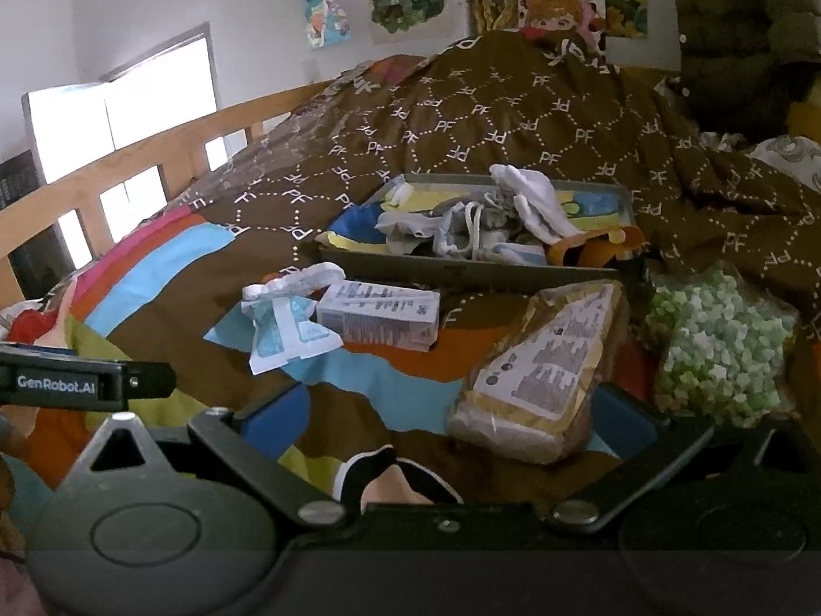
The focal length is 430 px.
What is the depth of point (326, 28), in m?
1.16
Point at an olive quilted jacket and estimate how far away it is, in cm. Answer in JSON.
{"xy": [768, 8], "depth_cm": 51.4}
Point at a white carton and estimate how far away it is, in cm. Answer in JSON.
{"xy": [363, 312], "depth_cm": 35.0}
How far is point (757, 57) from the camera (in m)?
0.58
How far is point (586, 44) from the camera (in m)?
0.78
